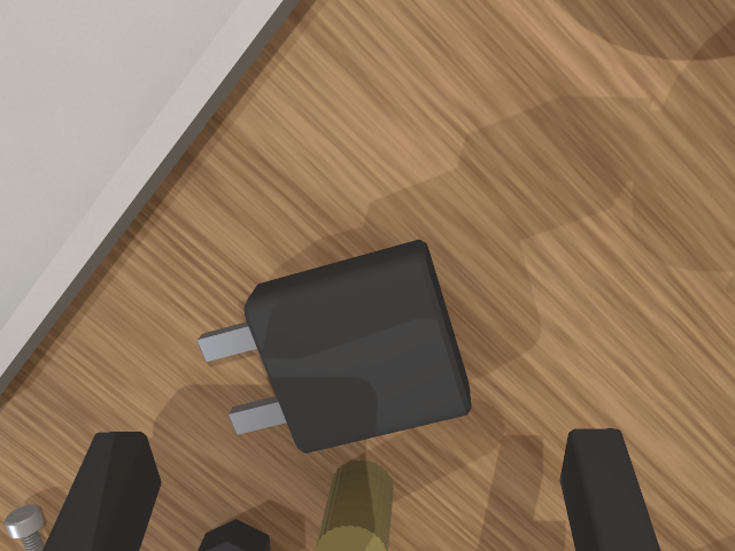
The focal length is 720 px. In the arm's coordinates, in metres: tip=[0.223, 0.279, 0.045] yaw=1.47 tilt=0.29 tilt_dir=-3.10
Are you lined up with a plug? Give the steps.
Plug: at (350, 350)
Where the gripper would land: (369, 396)
Gap right in the picture ≈ -0.004 m
Gap up in the picture ≈ 0.013 m
Picture right, in the arm's axes = (cos(yaw), sin(yaw)) = (cos(1.47), sin(1.47)) = (0.101, 0.995)
Picture up, in the arm's axes = (-sin(yaw), cos(yaw)) = (-0.995, 0.101)
Move = gap right × picture right + gap up × picture up = -0.004 × (0.101, 0.995) + 0.013 × (-0.995, 0.101) = (-0.013, -0.003) m
Target = tip + move = (0.223, 0.279) + (-0.013, -0.003) = (0.210, 0.276) m
Length of the move = √((-0.013)² + (-0.003)²) = 0.013 m
Lined up (within 0.02 m)? 0.013 < 0.02, so yes
